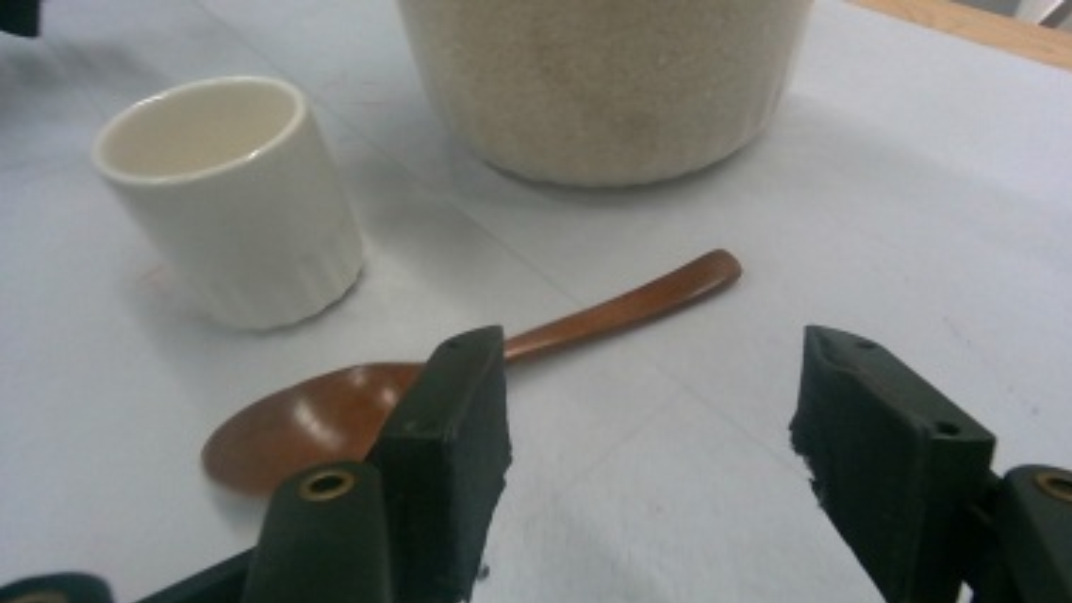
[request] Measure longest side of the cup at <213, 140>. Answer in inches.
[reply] 3.4
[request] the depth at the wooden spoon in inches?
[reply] 7.1
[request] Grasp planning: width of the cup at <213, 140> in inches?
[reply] 2.3
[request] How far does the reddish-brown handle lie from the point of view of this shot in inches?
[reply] 9.0
